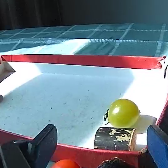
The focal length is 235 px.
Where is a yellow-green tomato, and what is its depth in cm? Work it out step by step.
Pixel: (124, 113)
Opposite edges: (107, 113), (140, 113)
Span in pixels = 140 - 107 = 33 px
Real span ~ 3.4 cm
Distance = focal length * real span / span in pixels = 235 * 3.4 / 33 = 24.2 cm
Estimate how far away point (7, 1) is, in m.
1.061
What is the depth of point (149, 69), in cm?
33.9
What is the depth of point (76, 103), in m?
0.311
